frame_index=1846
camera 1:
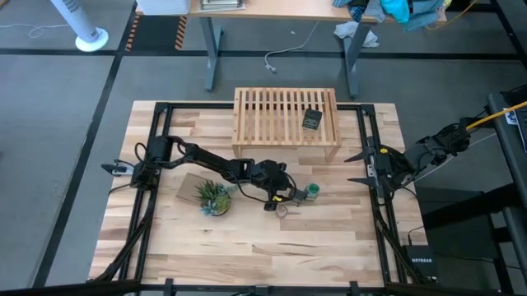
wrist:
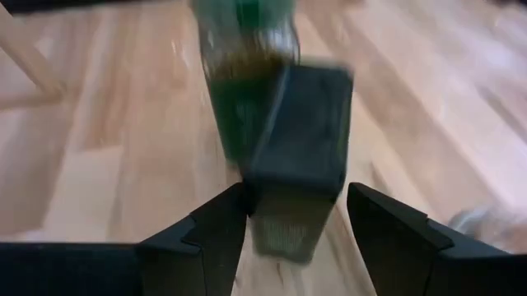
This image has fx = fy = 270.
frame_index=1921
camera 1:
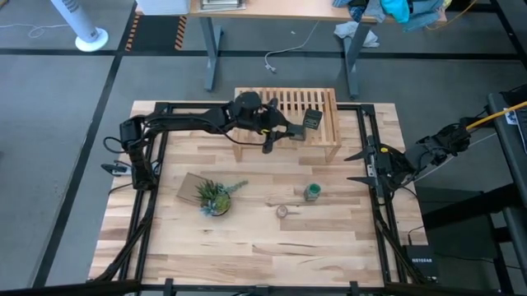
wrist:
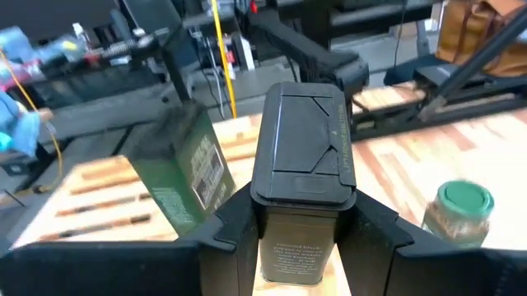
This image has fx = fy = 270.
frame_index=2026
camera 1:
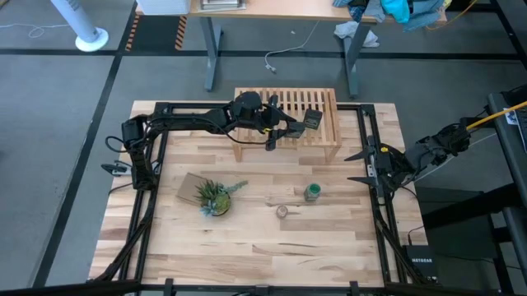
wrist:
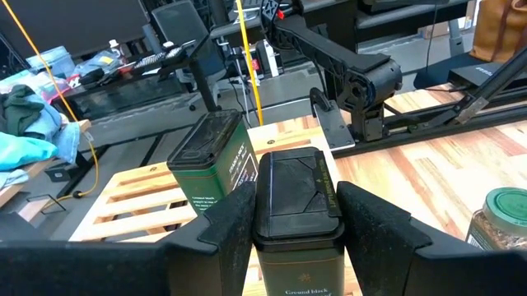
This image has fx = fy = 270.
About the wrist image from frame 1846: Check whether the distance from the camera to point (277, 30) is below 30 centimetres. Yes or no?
Yes.
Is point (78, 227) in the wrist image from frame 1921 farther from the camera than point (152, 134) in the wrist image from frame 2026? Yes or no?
No.
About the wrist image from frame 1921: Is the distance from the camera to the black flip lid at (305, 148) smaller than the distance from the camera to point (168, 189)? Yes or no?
Yes.
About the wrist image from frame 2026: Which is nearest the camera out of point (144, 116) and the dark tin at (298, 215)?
The dark tin at (298, 215).
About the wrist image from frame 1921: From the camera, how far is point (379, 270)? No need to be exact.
7 centimetres.
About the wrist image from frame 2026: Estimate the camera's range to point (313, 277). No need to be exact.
9 centimetres.
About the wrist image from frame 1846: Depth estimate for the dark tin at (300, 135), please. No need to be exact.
9 centimetres.
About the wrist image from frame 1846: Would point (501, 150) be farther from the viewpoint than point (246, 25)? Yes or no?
Yes.
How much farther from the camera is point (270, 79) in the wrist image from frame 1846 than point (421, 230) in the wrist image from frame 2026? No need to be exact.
5 centimetres.
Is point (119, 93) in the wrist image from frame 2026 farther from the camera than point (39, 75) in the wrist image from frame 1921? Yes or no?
Yes.
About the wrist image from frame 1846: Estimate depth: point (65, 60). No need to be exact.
25 centimetres.
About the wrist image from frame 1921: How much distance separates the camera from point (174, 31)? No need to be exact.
187 centimetres.
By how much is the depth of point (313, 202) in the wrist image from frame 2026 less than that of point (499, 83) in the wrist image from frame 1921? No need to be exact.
43 centimetres.
